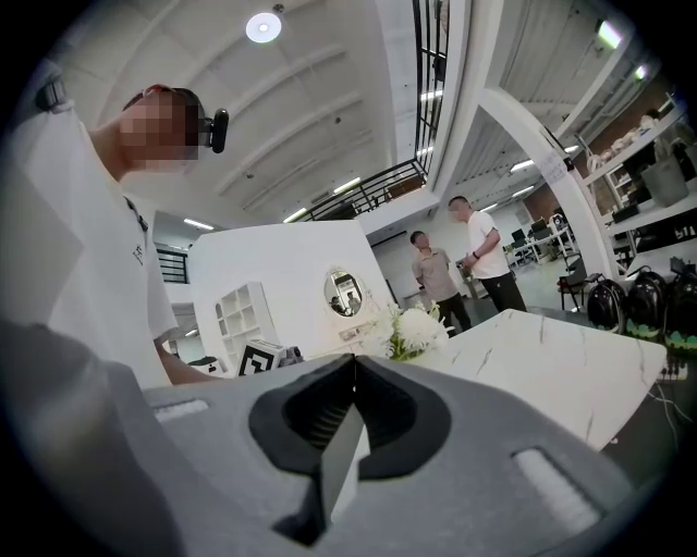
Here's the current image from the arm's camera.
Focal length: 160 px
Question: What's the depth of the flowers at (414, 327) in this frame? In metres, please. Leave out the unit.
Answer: 0.21

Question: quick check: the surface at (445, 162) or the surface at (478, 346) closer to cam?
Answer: surface at (478, 346)

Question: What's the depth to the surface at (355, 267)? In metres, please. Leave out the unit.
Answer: 1.99

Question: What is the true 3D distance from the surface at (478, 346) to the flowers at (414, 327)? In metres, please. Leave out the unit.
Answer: 0.53

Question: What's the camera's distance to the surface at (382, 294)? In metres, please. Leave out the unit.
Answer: 1.87

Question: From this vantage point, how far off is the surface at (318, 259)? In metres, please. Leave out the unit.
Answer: 2.12

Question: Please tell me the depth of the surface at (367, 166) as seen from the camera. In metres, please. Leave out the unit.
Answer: 5.98

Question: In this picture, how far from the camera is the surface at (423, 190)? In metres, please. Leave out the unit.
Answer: 3.21

